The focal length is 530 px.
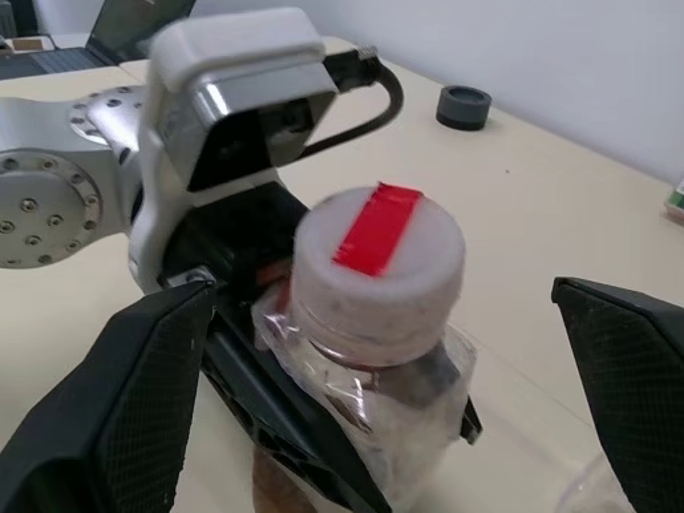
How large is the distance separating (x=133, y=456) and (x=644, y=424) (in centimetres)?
7.0

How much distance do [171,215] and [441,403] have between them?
107 mm

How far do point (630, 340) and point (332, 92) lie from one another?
0.332 ft

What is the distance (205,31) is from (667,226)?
1.782 ft

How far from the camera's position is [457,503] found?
0.843 ft

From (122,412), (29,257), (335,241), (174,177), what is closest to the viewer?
(122,412)

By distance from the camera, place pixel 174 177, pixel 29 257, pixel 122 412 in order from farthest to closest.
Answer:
pixel 29 257, pixel 174 177, pixel 122 412

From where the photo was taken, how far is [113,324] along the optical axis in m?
0.075

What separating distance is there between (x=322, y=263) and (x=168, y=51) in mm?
69

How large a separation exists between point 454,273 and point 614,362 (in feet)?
0.123

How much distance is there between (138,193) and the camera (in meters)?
0.210

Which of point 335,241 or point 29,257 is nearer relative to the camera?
point 335,241

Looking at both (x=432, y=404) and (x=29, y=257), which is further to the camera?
(x=29, y=257)

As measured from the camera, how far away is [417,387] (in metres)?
0.125

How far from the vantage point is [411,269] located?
111 millimetres

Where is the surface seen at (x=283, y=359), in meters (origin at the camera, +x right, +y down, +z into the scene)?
(-0.015, 0.026, 0.132)

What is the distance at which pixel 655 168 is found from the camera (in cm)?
63.2

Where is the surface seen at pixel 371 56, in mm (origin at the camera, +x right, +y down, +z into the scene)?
(10, -70, 182)

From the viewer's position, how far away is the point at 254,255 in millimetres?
166

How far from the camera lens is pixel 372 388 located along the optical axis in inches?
4.81

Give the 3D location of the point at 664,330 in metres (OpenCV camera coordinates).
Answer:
(0.045, 0.010, 0.073)

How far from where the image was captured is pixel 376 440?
0.122 meters

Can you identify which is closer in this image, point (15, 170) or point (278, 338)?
point (278, 338)
